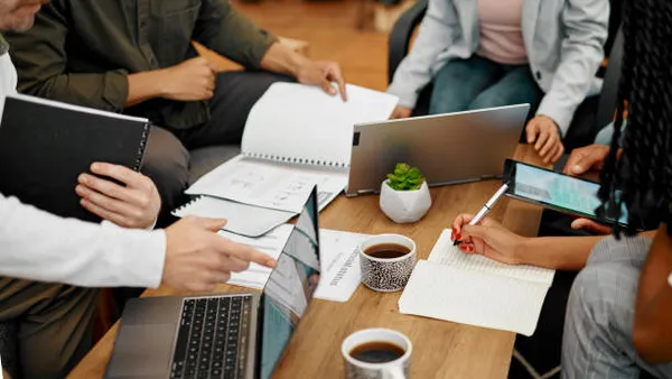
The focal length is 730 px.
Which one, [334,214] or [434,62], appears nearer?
[334,214]

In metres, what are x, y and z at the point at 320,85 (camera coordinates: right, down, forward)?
(-0.04, -0.25, 1.77)

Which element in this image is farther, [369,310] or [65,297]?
[65,297]

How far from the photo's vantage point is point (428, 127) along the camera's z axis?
1.36m

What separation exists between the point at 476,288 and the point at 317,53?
3101 millimetres

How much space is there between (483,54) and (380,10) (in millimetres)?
2489

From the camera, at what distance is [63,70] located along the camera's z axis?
5.54 feet

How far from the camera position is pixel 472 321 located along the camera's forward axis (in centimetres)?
104

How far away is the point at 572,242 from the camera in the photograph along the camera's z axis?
117 cm

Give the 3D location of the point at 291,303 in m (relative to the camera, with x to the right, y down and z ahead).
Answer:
(-0.06, 0.15, 0.98)

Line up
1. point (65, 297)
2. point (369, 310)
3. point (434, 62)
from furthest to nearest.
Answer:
point (434, 62)
point (65, 297)
point (369, 310)

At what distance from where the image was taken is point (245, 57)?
6.56 ft

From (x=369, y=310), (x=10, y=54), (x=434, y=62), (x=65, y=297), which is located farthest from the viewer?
(x=434, y=62)

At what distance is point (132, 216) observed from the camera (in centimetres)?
116

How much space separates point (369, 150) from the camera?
4.45ft

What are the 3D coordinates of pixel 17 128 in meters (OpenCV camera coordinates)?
(-0.49, -0.09, 1.12)

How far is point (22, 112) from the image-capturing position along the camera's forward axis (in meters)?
1.12

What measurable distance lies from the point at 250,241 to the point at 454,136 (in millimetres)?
434

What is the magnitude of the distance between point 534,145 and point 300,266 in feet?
2.73

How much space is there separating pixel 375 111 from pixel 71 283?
838mm

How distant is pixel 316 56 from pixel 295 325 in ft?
10.3

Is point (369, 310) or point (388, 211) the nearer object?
point (369, 310)

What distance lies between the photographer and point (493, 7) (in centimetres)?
186
